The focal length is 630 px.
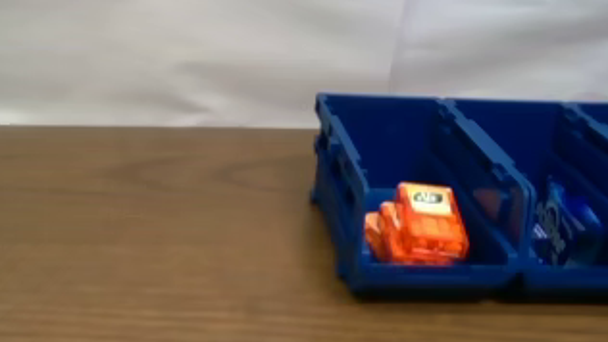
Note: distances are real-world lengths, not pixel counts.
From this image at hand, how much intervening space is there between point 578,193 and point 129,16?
393mm

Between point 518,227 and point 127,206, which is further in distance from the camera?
point 127,206

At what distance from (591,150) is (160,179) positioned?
0.325 metres

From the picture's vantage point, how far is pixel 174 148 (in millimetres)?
570

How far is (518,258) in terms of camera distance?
39.1cm

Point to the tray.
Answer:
(564, 266)

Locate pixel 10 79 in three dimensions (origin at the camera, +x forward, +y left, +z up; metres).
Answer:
(0.559, 0.276, 0.088)

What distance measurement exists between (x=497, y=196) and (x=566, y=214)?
7.5 centimetres

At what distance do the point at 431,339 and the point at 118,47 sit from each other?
375 mm

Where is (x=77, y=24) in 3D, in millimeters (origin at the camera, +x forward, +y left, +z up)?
(548, 204, 134)

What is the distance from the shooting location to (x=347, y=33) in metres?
0.597

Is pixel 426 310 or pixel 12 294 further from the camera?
pixel 426 310

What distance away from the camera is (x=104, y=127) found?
59.6cm

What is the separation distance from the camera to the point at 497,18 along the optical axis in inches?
24.39

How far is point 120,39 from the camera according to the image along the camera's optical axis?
56.1 cm

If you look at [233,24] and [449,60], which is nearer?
[233,24]

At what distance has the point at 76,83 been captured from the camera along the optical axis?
0.572 m

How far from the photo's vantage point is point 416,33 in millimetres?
610
